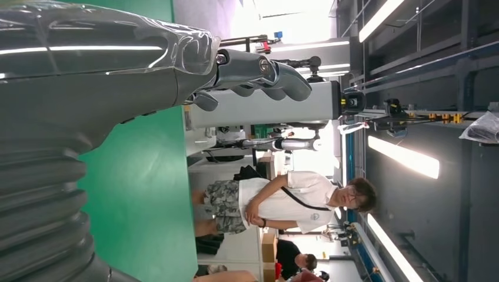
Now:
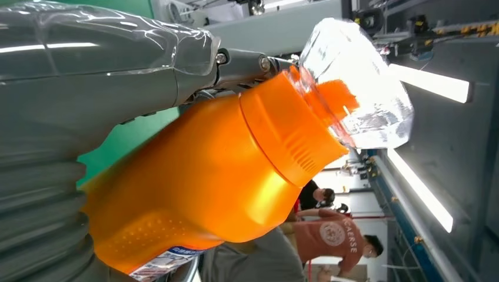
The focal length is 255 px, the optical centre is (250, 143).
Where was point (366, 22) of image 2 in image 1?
[350, 102]
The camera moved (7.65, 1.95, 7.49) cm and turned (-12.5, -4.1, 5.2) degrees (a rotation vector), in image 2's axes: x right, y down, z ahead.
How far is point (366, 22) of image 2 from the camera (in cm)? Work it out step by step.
Match in image 1: (350, 102)
Lens distortion: small
Corrected for the turn = (350, 102) rotated by (12.5, 4.1, -5.2) degrees = (372, 28)
Disparity in x = 372 - 366 = 6 px, too small to triangulate
Depth ~ 163.8 cm
